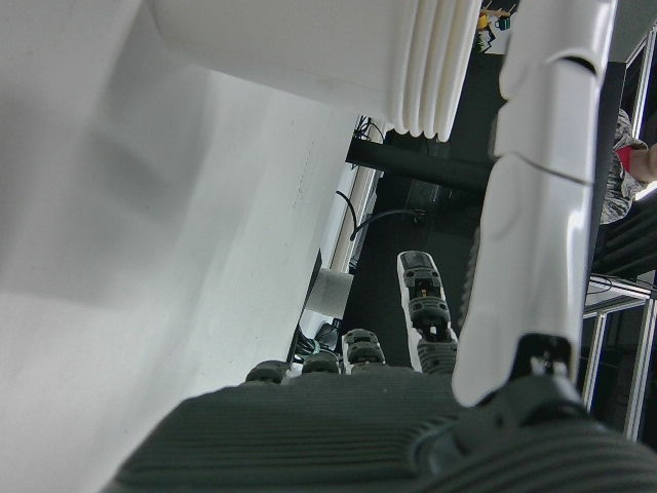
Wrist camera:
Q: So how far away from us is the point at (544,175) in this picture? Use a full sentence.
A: The estimated depth of the point at (544,175) from the camera is 0.085 m.
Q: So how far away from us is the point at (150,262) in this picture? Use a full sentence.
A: The estimated depth of the point at (150,262) from the camera is 0.232 m.
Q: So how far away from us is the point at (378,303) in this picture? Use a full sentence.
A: The estimated depth of the point at (378,303) from the camera is 0.692 m.
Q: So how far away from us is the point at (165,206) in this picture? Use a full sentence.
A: The estimated depth of the point at (165,206) from the camera is 0.233 m.
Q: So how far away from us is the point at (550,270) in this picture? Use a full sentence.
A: The estimated depth of the point at (550,270) from the camera is 0.081 m.
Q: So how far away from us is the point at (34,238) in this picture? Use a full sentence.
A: The estimated depth of the point at (34,238) from the camera is 0.163 m.
